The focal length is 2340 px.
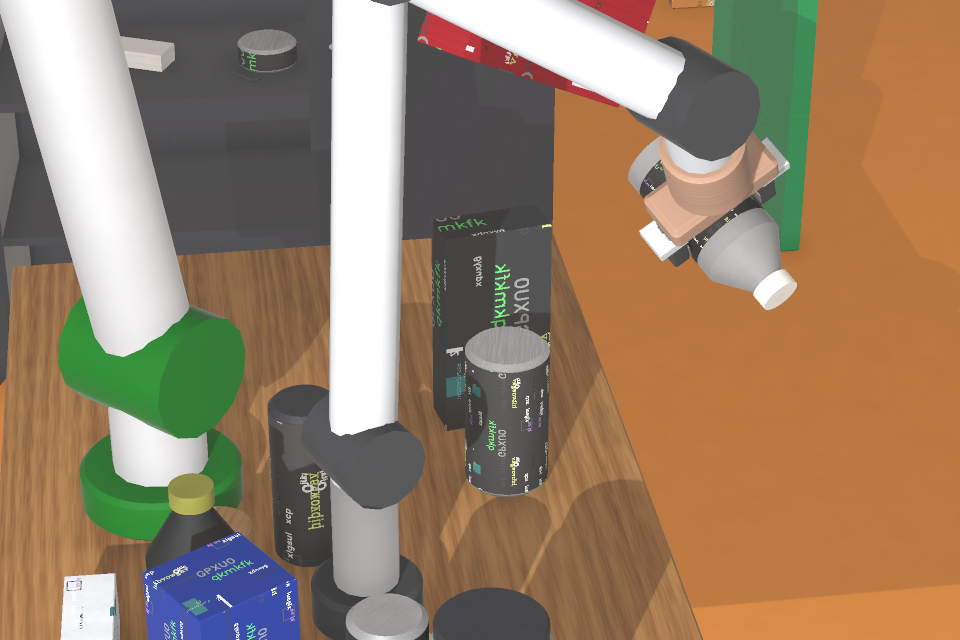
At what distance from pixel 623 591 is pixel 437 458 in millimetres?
228

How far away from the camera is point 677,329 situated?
3586 mm

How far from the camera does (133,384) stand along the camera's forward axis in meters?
1.730

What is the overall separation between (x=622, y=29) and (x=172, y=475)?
536 millimetres

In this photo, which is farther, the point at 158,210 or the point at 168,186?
the point at 168,186

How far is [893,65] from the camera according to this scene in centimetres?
445.3

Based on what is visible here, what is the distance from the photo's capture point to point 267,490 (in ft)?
6.078

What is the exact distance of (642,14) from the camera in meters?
2.078

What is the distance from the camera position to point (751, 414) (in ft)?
11.073

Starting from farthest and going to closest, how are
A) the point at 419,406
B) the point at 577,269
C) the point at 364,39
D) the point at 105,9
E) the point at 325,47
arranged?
the point at 577,269, the point at 325,47, the point at 419,406, the point at 105,9, the point at 364,39

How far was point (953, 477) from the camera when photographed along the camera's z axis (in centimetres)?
323.4

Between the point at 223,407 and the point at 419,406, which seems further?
the point at 419,406

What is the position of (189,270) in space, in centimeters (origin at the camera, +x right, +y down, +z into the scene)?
(-26.9, -4.6, 216.7)

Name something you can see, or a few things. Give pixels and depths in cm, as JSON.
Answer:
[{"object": "can", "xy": [298, 481], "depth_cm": 172.0}]

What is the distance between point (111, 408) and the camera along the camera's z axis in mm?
1779

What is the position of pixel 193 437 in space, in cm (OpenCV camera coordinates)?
(-21.6, 8.9, 176.5)

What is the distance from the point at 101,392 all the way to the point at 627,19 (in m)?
0.607

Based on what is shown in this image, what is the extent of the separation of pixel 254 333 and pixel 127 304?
0.372m
